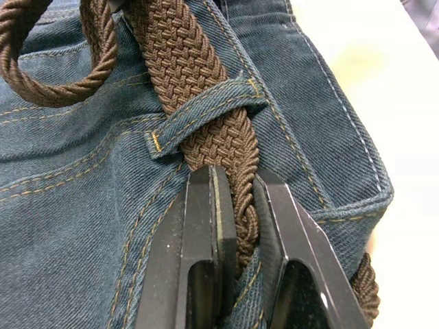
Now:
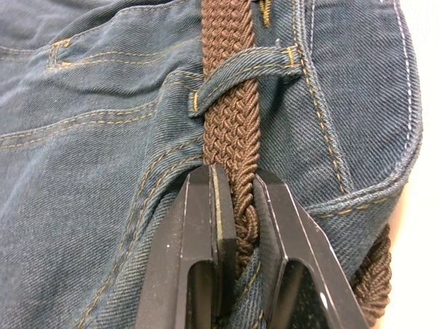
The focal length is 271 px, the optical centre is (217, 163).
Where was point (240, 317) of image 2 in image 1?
moved
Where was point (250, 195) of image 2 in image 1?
moved
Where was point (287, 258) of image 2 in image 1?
on the gripper
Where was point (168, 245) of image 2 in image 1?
on the gripper
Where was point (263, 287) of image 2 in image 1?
on the gripper
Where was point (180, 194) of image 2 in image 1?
on the gripper
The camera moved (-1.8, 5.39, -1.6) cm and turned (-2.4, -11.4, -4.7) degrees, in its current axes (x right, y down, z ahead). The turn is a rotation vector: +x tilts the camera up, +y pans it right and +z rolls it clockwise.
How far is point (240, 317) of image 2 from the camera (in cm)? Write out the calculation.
Same point in image 1: it moved, so can't triangulate
Estimated depth ≈ 7.3 cm
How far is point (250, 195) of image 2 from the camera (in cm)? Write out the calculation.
Same point in image 1: it moved, so can't triangulate
Estimated depth ≈ 8.8 cm
